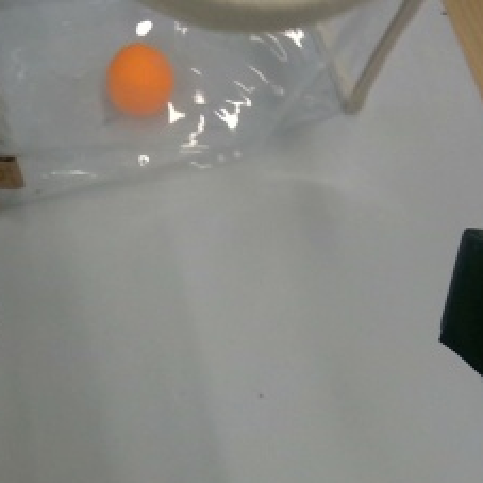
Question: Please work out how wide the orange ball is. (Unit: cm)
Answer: ~4.3 cm.

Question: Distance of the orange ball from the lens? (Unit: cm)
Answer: ~29.7 cm.

